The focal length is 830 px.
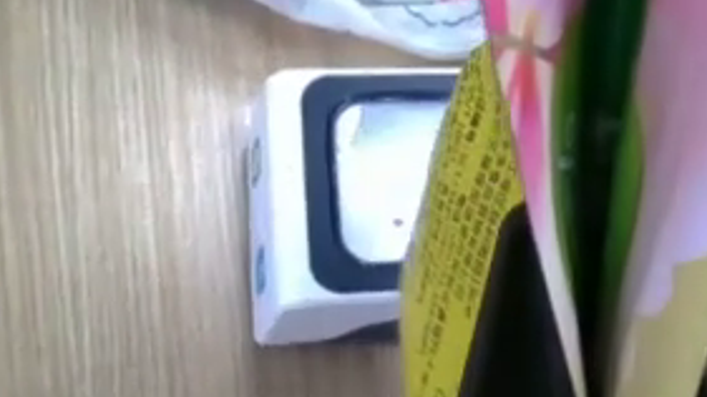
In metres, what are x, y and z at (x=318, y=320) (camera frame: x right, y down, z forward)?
(-0.011, 0.042, 0.283)

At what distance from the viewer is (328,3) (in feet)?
1.089

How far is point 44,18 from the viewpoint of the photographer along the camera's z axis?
34.8cm

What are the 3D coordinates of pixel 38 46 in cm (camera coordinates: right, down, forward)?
(-11.8, -5.7, 34.2)

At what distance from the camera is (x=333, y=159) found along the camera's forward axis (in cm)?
28.2

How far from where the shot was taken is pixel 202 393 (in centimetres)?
29.8

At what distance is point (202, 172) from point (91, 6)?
0.272ft

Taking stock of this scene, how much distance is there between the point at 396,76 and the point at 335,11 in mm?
49

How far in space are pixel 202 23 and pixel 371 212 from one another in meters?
0.134

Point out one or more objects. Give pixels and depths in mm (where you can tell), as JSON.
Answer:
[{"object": "packet", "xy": [630, 121]}, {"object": "scanner", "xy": [345, 202], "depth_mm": 275}]

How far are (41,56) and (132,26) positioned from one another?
3.6 centimetres

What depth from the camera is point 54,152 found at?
325mm

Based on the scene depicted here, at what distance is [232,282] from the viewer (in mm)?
317

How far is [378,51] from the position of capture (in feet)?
1.217

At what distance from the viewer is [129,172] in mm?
327
